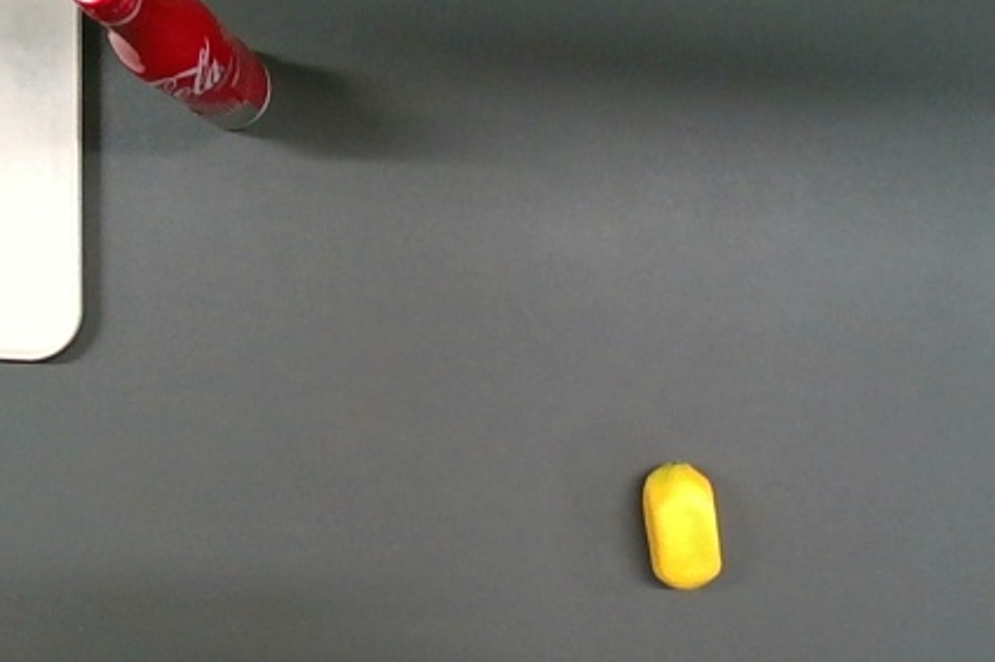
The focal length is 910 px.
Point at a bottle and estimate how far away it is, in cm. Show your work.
Pixel: (170, 38)
Edges: (131, 70), (201, 0)
Size in the image = sqrt((201 - 131)^2 + (70 - 0)^2) = 99 px
Real size: about 5.2 cm
Depth = focal length * real size / size in the image = 910 * 5.2 / 99 = 47.8 cm
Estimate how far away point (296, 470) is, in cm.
60.3
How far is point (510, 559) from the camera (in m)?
0.610
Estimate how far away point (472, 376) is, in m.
0.596
